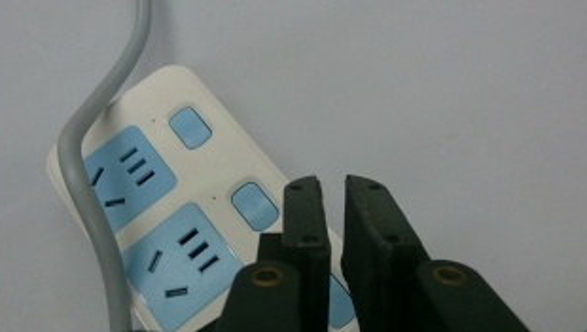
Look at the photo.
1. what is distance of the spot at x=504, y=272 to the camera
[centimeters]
~16.0 cm.
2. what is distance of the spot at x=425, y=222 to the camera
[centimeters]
~17.0 cm.
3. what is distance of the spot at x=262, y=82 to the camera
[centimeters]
~20.2 cm.
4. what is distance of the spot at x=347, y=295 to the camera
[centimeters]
~12.8 cm.
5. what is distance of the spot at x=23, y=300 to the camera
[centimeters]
~17.2 cm.
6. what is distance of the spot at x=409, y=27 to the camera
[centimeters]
~20.6 cm.
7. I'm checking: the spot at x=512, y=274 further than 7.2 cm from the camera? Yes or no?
Yes.
